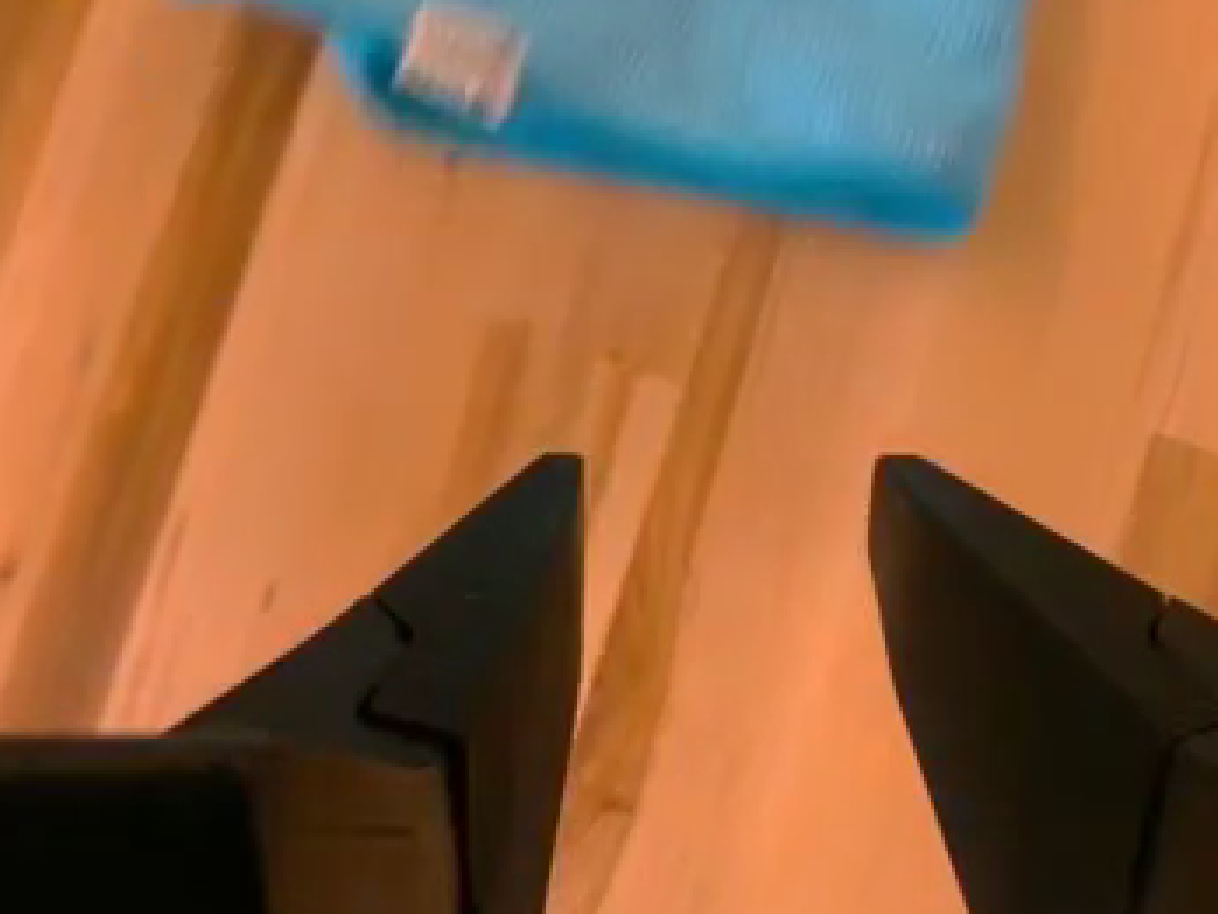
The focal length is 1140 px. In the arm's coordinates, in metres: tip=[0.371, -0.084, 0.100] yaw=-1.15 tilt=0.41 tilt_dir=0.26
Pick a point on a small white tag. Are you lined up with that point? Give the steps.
Small white tag: pixel (449, 61)
Going straight down, the gripper lands at: (654, 445)
Gap right in the image ≈ -0.040 m
Gap up in the image ≈ 0.076 m
Image right, in the arm's axes = (cos(yaw), sin(yaw)) = (cos(-1.15), sin(-1.15)) = (0.408, -0.913)
Image up, in the arm's axes = (-sin(yaw), cos(yaw)) = (0.913, 0.408)
Move = gap right · image right + gap up · image up = -0.040 · (0.408, -0.913) + 0.076 · (0.913, 0.408) = (0.053, 0.068) m
Goal = tip + move = (0.371, -0.084) + (0.053, 0.068) = (0.424, -0.016) m
Distance to move = √(0.053² + 0.068²) = 0.086 m
Lined up (within 0.02 m)? 0.086 ≥ 0.02, so no
